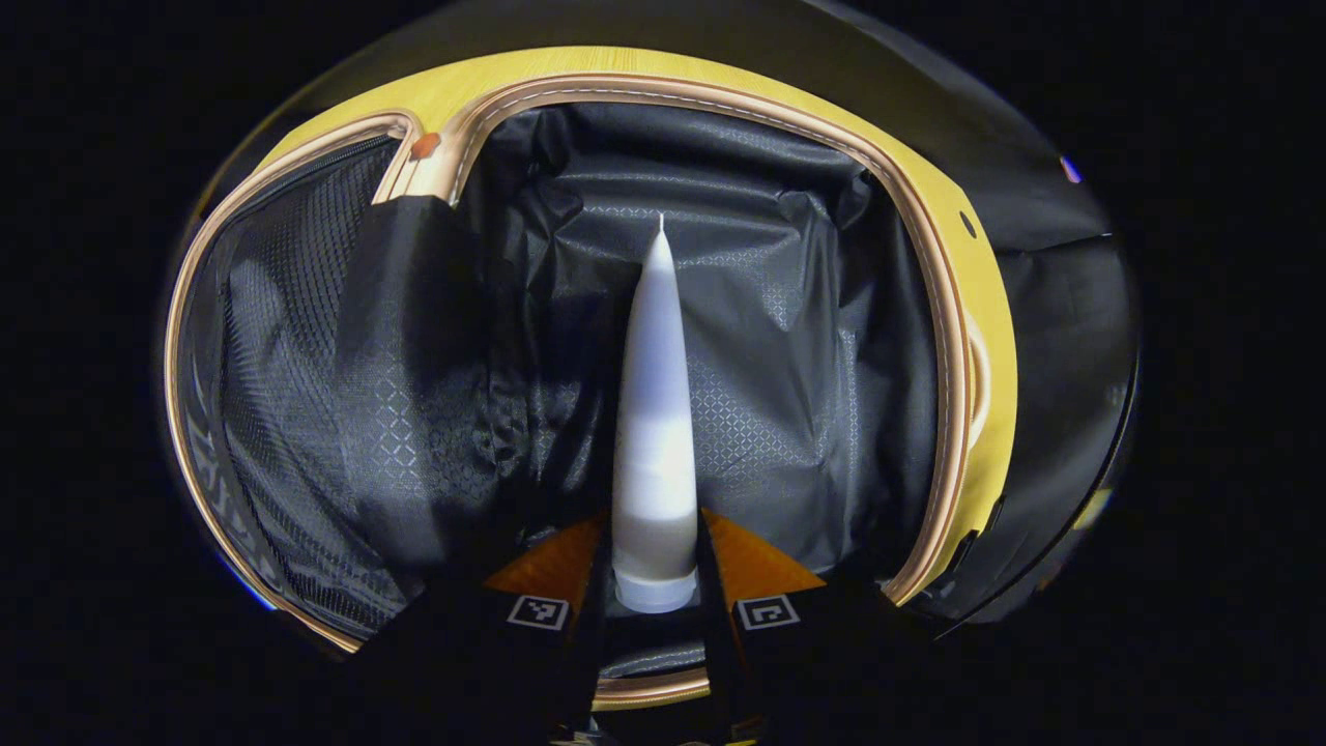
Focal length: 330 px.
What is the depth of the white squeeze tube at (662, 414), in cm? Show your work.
Real span ≈ 2.7 cm
Endpoints: (617, 414), (691, 414)
Span in pixels = 691 - 617 = 74 px
Depth = focal length × real span / span in pixels = 330 × 2.7 / 74 = 12.0 cm
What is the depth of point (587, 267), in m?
0.154
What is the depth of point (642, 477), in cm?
10.8
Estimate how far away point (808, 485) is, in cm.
17.5
